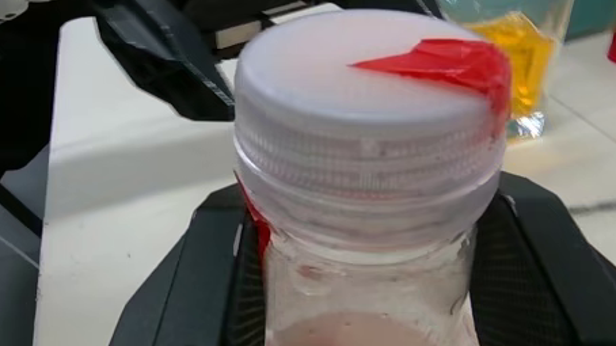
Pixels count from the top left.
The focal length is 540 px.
**Question:** Estimate how far from the lens the white cap @ (358, 159) is.
**Answer:** Somewhere near 6.2 centimeters.

**Question:** I need the width of the white cap @ (358, 159).
**Answer:** Approximately 3.3 centimeters.

